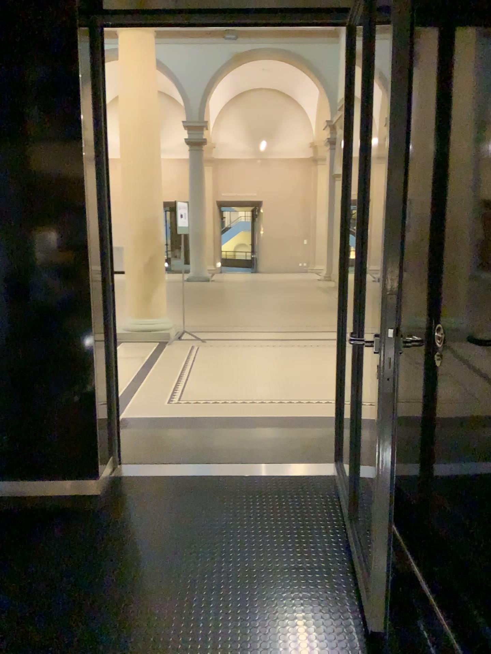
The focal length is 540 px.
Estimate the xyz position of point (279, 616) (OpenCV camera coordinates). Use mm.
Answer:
(132, 1141, 2096)

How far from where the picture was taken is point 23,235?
109 inches

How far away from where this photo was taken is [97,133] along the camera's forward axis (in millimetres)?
2992

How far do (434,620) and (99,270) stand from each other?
2.35m

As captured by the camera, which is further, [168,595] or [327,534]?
[327,534]

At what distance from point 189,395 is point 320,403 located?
1.10m

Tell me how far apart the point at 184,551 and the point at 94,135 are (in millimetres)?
2194

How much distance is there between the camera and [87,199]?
297 cm

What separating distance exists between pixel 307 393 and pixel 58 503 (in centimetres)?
231

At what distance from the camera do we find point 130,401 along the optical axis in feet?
14.7

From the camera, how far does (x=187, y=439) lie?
375 centimetres

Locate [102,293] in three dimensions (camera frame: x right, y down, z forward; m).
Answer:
(-0.82, -0.15, 3.16)

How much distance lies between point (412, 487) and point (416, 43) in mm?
1992

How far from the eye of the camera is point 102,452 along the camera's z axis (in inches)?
117

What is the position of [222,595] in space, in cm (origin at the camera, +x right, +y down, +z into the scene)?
(-9, 112, 221)

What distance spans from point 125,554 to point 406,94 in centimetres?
228

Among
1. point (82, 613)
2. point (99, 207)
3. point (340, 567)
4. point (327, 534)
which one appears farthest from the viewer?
point (99, 207)

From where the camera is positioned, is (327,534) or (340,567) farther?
(327,534)

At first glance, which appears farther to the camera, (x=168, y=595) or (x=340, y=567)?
(x=340, y=567)

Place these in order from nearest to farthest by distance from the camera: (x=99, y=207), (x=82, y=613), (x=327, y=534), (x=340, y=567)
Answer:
(x=82, y=613) → (x=340, y=567) → (x=327, y=534) → (x=99, y=207)

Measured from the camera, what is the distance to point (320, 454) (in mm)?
3465

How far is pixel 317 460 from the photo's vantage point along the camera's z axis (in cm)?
339

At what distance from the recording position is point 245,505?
2.86m
